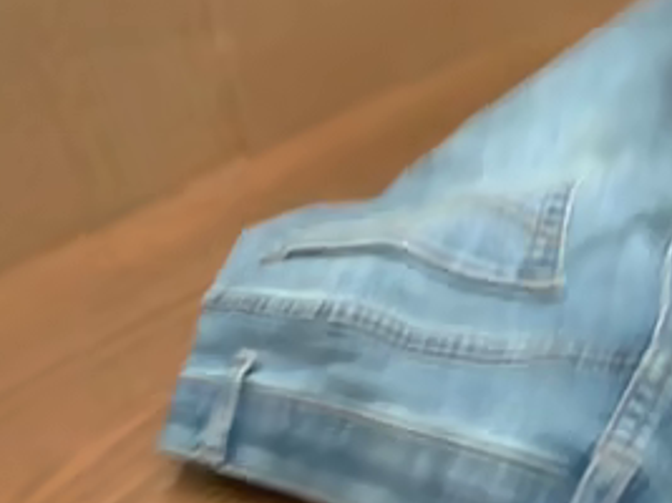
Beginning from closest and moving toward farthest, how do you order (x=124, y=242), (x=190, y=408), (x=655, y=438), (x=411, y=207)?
(x=655, y=438), (x=190, y=408), (x=411, y=207), (x=124, y=242)

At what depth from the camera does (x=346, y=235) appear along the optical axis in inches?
14.89

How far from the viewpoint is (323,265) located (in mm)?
366

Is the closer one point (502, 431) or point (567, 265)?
point (502, 431)

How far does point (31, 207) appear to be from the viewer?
0.613 meters

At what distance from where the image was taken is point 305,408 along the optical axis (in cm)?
32.9

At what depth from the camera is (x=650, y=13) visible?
51.2 centimetres

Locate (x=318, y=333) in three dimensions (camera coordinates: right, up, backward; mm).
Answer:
(-8, -34, -339)

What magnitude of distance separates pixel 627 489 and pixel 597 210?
136 mm

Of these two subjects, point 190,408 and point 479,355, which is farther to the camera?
point 190,408

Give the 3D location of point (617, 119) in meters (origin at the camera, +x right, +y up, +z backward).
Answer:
(0.143, 0.067, -0.444)

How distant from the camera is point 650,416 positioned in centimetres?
27.5

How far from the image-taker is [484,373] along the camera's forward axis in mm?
305

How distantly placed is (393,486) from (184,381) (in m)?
0.116

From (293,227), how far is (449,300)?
114mm

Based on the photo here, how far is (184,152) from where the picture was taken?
2.234 feet

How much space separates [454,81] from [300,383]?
0.487 meters

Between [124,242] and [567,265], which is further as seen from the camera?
[124,242]

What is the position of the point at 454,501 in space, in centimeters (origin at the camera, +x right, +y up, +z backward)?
(4.0, -8.7, -28.2)

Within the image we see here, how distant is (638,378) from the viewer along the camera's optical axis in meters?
0.286

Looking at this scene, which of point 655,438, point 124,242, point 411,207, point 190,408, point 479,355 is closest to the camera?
point 655,438

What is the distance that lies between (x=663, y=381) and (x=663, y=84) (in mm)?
220

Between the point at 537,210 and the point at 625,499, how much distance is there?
0.461 feet
